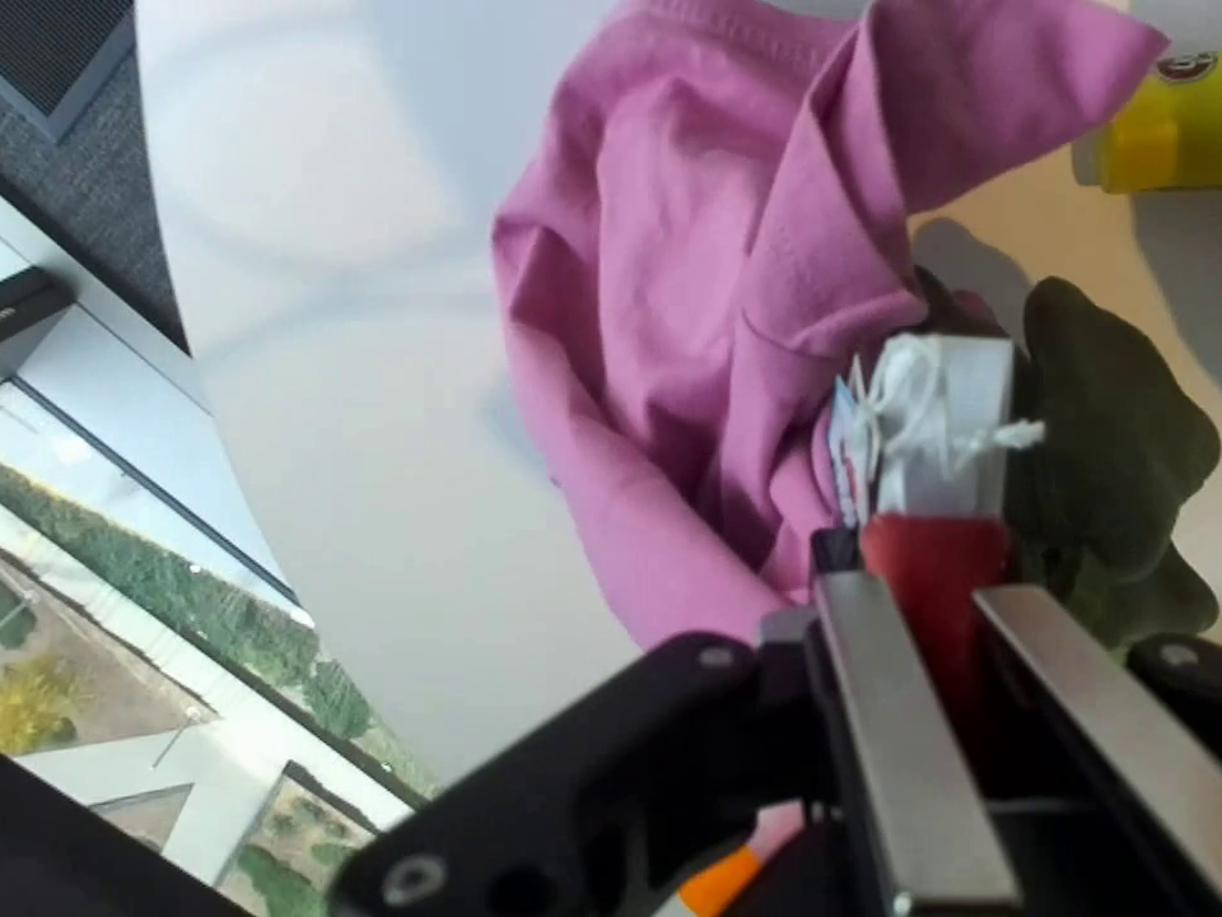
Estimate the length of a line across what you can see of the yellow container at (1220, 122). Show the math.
True size ≈ 3.9 cm
Edge pixels: (1190, 189), (1191, 53)
Apparent size = √((1191 − 1190)² + (189 − 53)²) = 136 px
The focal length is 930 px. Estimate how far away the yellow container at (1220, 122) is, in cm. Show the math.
Distance from the camera = focal length × true size ÷ apparent size = 930 × 3.9 ÷ 136 = 26.7 cm
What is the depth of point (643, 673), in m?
0.114
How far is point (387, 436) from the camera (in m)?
0.398
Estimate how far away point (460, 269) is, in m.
0.357
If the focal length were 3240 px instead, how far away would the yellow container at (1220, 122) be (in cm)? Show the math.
Distance from the camera = focal length × true size ÷ apparent size = 3240 × 3.9 ÷ 136 = 92.9 cm
